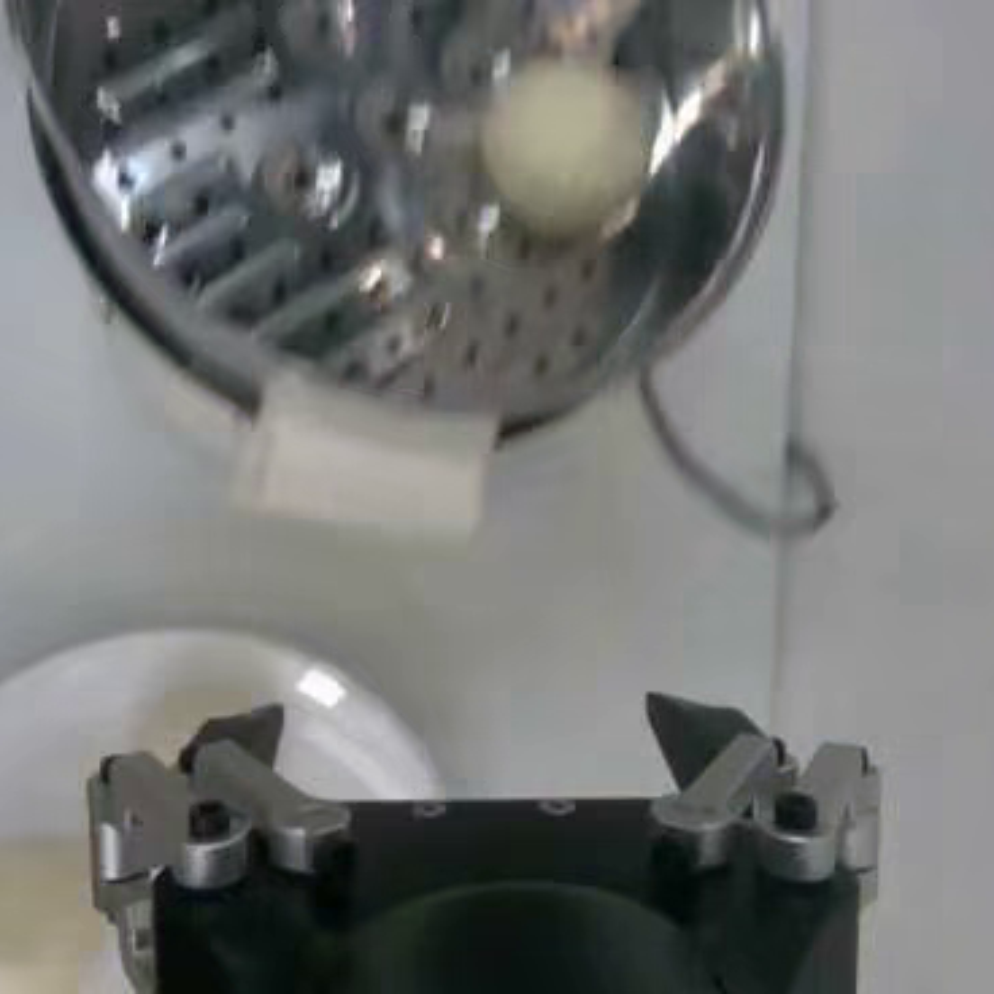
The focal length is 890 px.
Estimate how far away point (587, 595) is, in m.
0.544
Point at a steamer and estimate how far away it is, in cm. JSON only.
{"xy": [209, 160], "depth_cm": 36.1}
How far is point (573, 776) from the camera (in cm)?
52.7
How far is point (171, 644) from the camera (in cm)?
45.3
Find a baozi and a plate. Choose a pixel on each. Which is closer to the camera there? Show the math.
Baozi: at (563, 131), depth: about 36.3 cm
Plate: at (76, 717), depth: about 44.4 cm
Depths: 36.3 < 44.4
Closer: baozi
